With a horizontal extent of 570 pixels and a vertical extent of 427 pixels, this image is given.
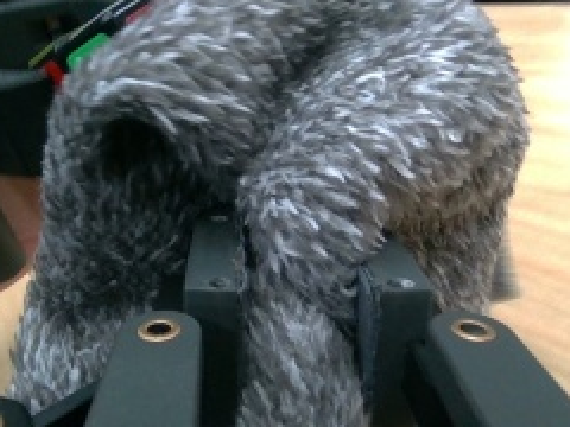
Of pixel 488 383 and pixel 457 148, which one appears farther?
pixel 457 148

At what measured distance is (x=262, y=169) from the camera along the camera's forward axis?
0.084 meters

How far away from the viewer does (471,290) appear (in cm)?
10.0

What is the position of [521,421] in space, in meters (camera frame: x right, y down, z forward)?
(0.025, 0.022, 0.056)

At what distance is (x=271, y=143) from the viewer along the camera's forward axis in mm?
86

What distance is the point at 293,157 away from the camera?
0.272 feet

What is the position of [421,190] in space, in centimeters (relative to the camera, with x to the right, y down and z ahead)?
(2.2, -0.4, 8.5)

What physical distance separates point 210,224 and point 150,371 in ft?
0.105

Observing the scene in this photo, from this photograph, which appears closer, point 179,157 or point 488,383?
point 488,383

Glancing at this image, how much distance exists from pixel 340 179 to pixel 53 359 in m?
0.062

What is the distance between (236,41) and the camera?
8.5 cm

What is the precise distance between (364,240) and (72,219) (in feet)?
0.160

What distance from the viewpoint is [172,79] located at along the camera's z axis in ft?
0.267

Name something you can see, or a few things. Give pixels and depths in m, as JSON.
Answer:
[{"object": "fuzzy grey cloth", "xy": [300, 112], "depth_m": 0.086}]

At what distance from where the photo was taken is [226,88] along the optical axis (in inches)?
3.26

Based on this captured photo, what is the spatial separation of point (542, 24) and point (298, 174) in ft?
1.543

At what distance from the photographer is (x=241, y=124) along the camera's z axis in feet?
0.275
